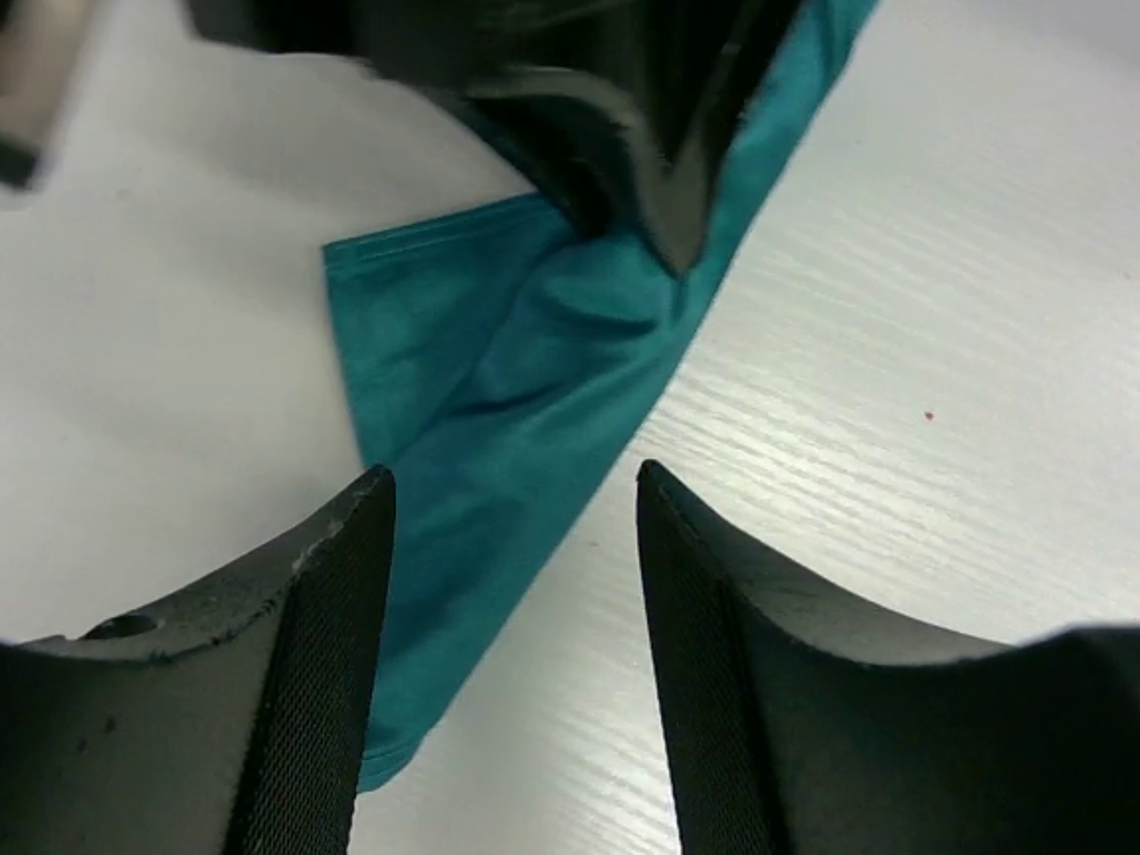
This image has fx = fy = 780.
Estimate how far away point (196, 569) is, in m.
0.197
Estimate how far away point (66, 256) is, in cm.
20.7
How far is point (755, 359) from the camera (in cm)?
20.9
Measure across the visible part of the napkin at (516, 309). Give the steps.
Actual size: about 8.3 cm
Edges: (398, 229), (653, 403)
Size in the image = sqrt((653 - 398)^2 + (403 - 229)^2) = 309 px
